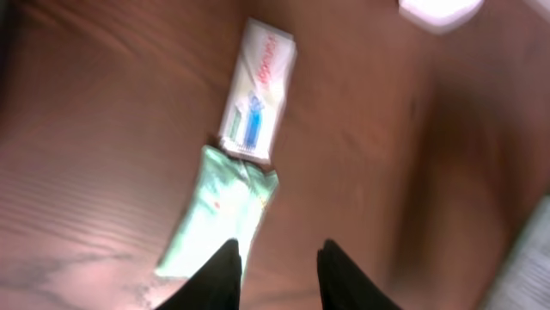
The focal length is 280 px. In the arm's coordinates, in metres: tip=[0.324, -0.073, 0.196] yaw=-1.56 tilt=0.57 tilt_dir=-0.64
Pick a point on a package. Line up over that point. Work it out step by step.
Package: pixel (254, 108)
Spot straight below the gripper: (205, 188)
Error right in the image ~ 0.048 m
Error up in the image ~ 0.079 m
Image right, in the arm's axes = (cos(yaw), sin(yaw)) = (cos(-1.56), sin(-1.56)) = (0.011, -1.000)
Image up, in the arm's axes = (-sin(yaw), cos(yaw)) = (1.000, 0.011)
Move = error right * image right + error up * image up = 0.048 * (0.011, -1.000) + 0.079 * (1.000, 0.011) = (0.080, -0.047) m
Target = tip + move = (0.324, -0.073) + (0.080, -0.047) = (0.404, -0.120) m
Length of the move = sqrt(0.080**2 + (-0.047)**2) = 0.093 m
Lined up already (within 0.02 m)? 0.093 >= 0.02, so no
